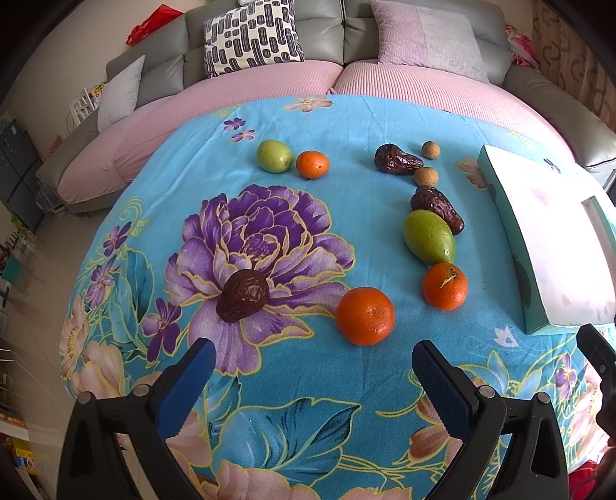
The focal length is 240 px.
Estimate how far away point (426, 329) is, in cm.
15.1
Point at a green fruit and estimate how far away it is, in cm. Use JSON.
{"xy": [428, 237], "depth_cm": 16.0}
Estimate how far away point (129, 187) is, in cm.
28.4
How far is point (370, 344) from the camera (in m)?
0.14
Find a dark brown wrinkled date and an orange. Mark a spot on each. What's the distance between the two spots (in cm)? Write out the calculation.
Dark brown wrinkled date: at (245, 295), depth ≈ 15.5 cm
Orange: at (364, 315), depth ≈ 13.7 cm
Offset in the image plane ≈ 7.7 cm
Depth offset = 15.5 − 13.7 = 1.8 cm
Total distance = √(offset in the image plane² + depth offset²) = √(7.7² + 1.8²) = 7.9 cm
